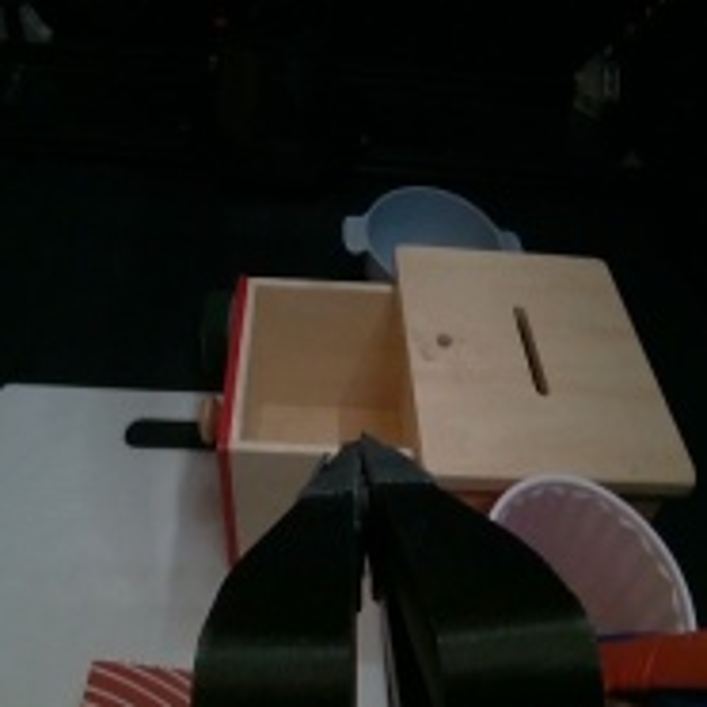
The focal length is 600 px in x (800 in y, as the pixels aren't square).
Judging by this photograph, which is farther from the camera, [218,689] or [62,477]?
[62,477]

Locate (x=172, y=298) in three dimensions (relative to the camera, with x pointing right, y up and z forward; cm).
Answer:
(-17.5, 4.0, 57.5)

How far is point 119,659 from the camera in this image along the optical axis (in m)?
0.352

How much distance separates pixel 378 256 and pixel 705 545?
331 millimetres

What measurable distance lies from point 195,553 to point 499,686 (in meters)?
0.366

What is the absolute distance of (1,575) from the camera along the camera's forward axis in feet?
1.235

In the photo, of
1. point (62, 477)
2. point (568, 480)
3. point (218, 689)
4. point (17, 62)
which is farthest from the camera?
point (17, 62)

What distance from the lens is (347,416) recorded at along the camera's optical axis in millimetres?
487

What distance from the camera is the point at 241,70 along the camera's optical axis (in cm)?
67.8

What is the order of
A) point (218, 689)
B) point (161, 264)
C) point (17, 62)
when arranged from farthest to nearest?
point (17, 62) > point (161, 264) > point (218, 689)

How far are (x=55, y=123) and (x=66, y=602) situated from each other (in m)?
0.526

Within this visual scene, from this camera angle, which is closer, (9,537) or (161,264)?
(9,537)

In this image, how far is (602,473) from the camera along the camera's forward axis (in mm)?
340

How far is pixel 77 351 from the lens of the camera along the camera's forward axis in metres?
0.516

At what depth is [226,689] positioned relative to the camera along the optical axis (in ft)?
0.225

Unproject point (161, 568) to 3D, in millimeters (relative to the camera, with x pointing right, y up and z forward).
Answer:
(-130, -109, 395)

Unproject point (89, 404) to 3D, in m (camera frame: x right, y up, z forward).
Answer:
(-0.216, -0.031, 0.478)

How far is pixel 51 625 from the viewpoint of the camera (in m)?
0.361

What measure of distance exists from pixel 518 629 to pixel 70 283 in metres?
0.586

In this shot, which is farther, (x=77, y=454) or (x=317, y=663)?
(x=77, y=454)

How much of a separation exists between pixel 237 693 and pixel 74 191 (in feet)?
2.290

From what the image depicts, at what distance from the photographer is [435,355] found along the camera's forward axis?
1.266 ft

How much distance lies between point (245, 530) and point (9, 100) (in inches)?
24.93
